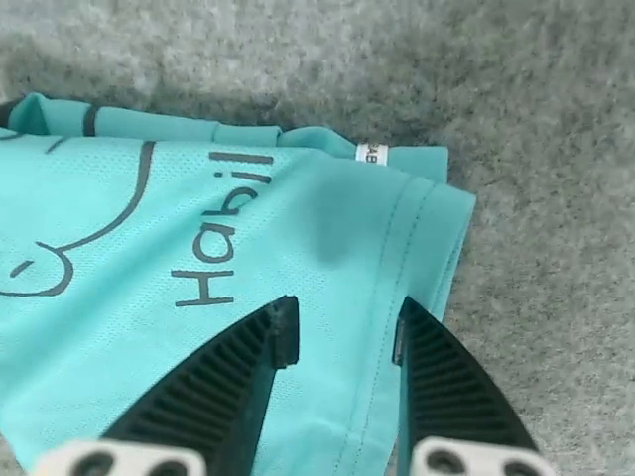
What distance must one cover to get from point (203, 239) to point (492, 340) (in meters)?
0.123

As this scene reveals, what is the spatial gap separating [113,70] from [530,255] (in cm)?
16.1

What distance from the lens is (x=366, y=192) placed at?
140mm

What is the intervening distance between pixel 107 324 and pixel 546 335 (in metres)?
0.169

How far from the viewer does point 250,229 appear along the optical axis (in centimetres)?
14.6

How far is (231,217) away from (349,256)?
0.041 meters

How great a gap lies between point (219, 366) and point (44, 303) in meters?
0.089

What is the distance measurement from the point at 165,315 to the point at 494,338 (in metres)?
0.130

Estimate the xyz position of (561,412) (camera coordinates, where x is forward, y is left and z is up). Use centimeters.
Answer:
(20.0, -10.4, -7.7)

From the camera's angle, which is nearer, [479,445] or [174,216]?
[479,445]

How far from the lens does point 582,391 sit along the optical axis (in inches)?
7.67

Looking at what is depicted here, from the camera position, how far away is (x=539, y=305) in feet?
0.586

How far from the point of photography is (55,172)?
0.447 ft

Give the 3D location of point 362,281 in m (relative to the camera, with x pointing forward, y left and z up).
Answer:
(0.153, -0.012, -0.014)

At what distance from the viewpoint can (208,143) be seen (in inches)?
5.38

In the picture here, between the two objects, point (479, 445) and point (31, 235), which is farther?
point (31, 235)

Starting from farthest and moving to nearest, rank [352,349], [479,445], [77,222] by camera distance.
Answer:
[352,349]
[77,222]
[479,445]

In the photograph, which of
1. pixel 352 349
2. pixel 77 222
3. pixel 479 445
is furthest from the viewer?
pixel 352 349

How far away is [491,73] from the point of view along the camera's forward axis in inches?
5.73

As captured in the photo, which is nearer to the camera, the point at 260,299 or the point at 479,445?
the point at 479,445

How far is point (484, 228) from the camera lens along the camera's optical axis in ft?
0.546

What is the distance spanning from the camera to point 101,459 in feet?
0.231

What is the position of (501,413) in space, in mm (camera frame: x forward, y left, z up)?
(86, -33, -33)
